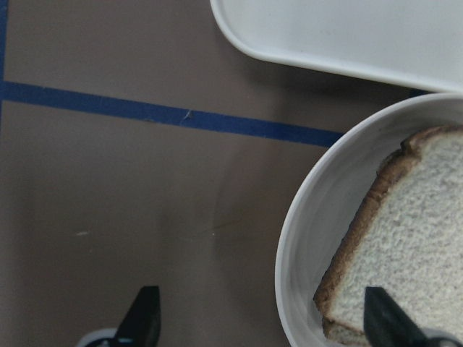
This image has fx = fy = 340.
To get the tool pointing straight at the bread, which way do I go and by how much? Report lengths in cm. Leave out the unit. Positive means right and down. (+8.3, -1.3)
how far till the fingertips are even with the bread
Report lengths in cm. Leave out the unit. 3.3
